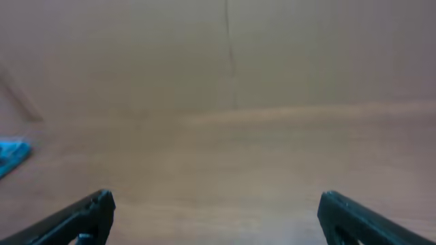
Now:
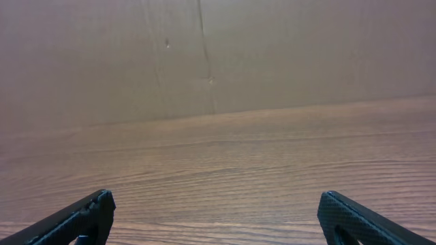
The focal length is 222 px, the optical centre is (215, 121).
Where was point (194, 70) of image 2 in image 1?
[219, 67]
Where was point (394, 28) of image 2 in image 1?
[414, 34]
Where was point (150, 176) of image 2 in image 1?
[182, 165]
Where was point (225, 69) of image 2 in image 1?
[248, 67]
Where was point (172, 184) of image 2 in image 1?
[201, 173]
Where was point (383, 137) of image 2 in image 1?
[388, 141]
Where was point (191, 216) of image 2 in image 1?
[218, 201]
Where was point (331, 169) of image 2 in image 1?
[336, 169]
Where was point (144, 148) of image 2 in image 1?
[174, 138]
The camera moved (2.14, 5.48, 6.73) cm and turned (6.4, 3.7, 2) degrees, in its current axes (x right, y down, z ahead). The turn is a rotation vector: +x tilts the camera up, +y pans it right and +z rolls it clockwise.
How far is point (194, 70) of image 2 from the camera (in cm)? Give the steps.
In image 1: (219, 67)
Lens distortion: small
Corrected for the turn = (219, 67) rotated by (-6.4, -3.7, -2) degrees = (203, 93)
Shift in y = 93 - 70 = 23 px
Pixels from centre = 93 - 121 = -28 px
Depth = (focal length * move down - pixels from centre * move ahead) / shift = (222 * 5.48 - (-28) * 6.73) / 23 = (1216.56 - (-188.44)) / 23 = 1405 / 23 = 61.1 cm
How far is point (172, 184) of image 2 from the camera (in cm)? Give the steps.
In image 1: (201, 173)
Lens distortion: small
Corrected for the turn = (201, 173) rotated by (-6.4, -3.7, -2) degrees = (188, 201)
Shift in y = 201 - 184 = 17 px
Pixels from centre = 201 - 121 = 80 px
Depth = (focal length * move down - pixels from centre * move ahead) / shift = (222 * 5.48 - 80 * 6.73) / 17 = (1216.56 - 538.4) / 17 = 678.16 / 17 = 39.9 cm
